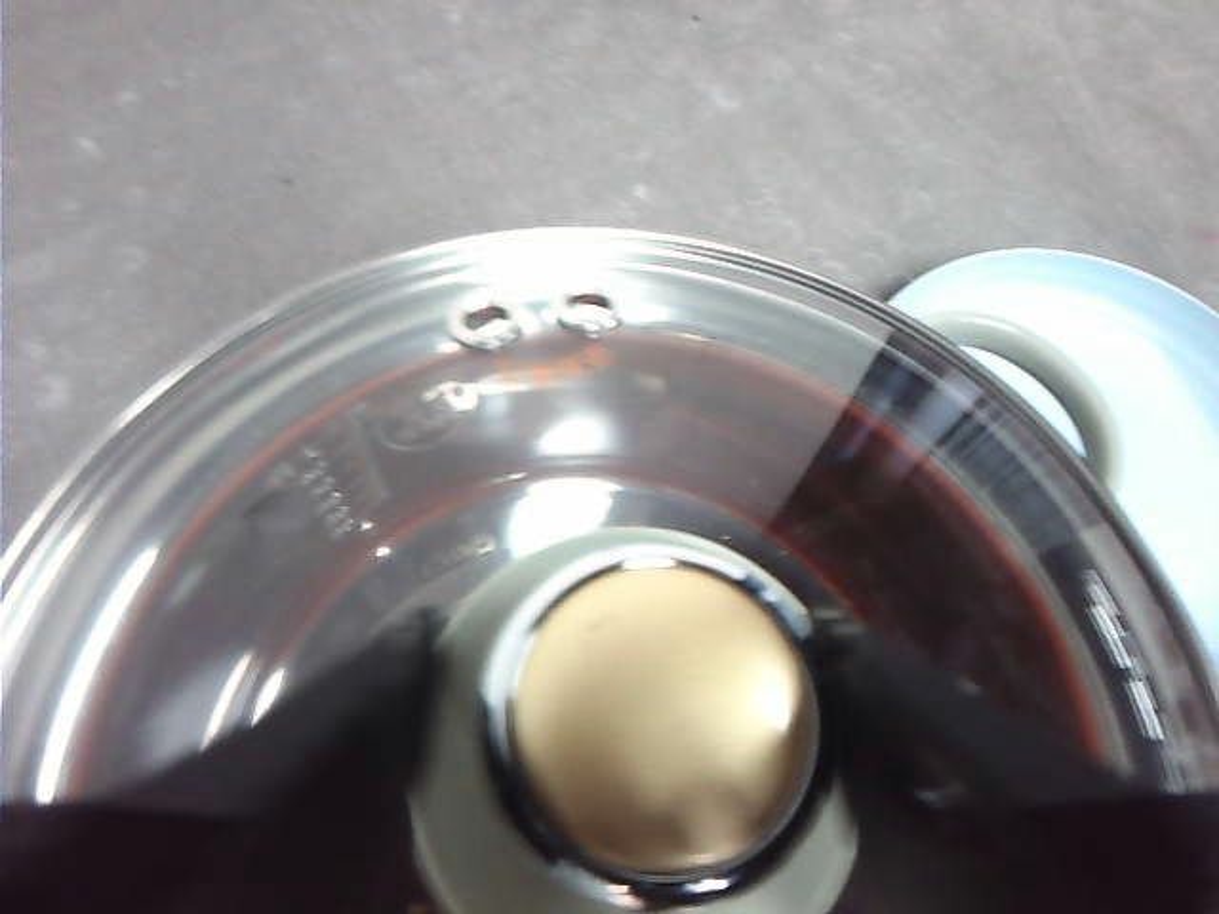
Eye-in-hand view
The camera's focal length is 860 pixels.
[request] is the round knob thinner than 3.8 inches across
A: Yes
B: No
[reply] A
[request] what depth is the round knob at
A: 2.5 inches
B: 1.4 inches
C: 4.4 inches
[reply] C
